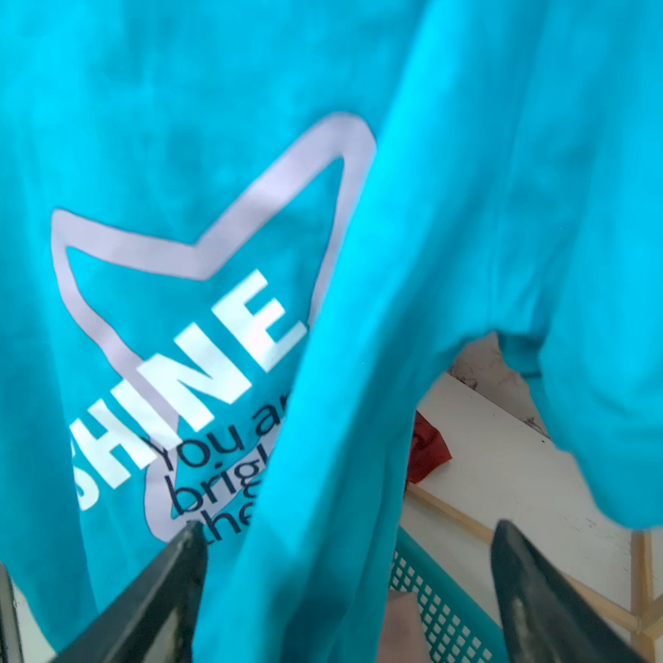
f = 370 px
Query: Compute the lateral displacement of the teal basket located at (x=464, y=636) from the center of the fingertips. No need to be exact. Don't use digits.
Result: eleven centimetres right
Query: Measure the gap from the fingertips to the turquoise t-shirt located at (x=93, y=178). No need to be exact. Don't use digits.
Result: fourteen centimetres
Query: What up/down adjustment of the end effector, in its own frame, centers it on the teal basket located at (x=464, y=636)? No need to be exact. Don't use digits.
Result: twenty-nine centimetres down
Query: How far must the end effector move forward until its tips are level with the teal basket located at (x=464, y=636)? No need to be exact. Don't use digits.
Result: twelve centimetres
